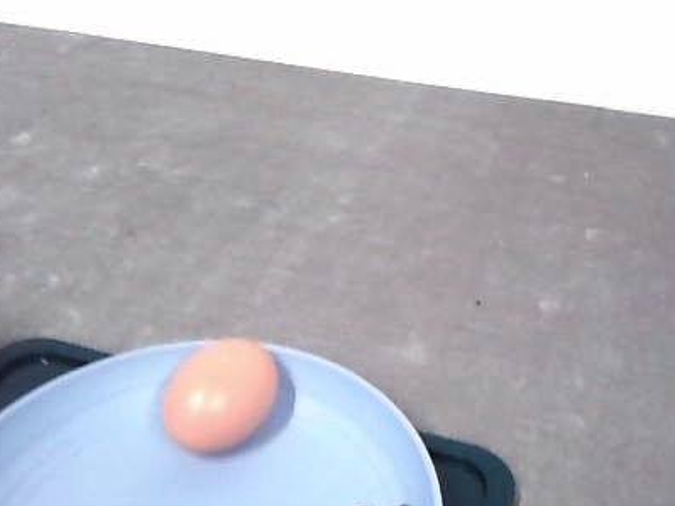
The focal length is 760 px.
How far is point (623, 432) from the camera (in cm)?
37.0
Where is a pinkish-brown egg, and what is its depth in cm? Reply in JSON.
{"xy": [222, 391], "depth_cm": 32.5}
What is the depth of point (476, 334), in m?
0.421
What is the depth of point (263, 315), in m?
0.429
